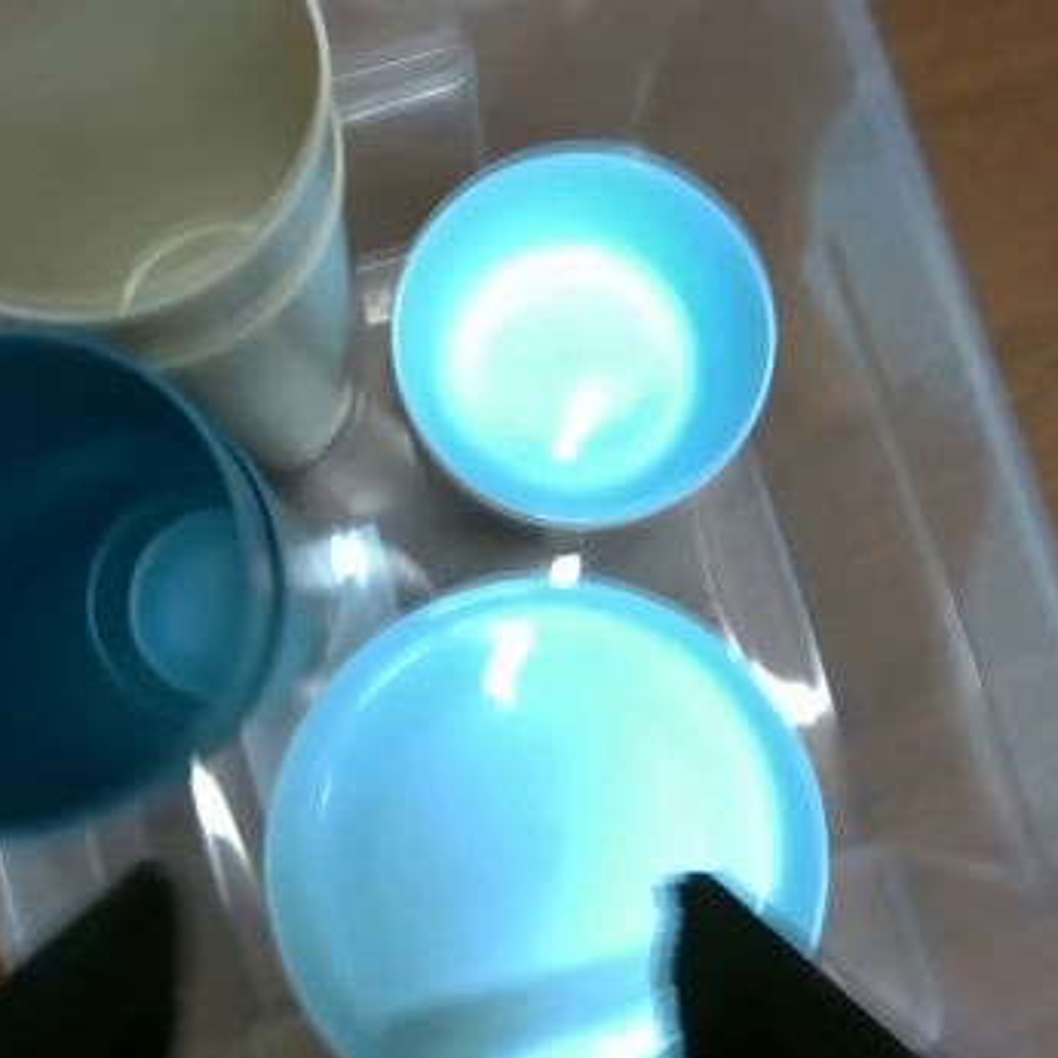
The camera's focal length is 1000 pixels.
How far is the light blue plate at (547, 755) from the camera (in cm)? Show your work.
Physical span ≈ 18.9 cm
Opposite edges: (268, 841), (826, 841)
Apparent span = 826 − 268 = 558 px
Depth = focal length × physical span ÷ apparent span = 1000 × 18.9 ÷ 558 = 33.9 cm
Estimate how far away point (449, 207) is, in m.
0.317
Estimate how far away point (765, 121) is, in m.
0.343
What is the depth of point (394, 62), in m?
0.321
